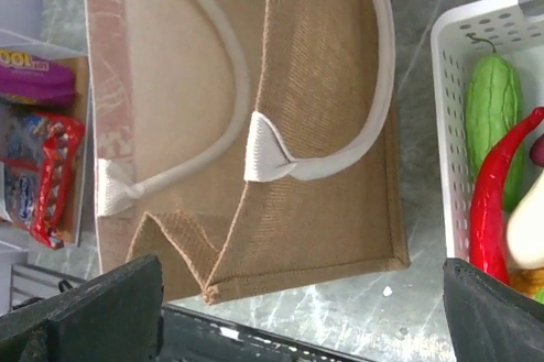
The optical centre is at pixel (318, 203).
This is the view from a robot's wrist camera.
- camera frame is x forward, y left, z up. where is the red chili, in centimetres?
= 36.1, -13.7, 0.3
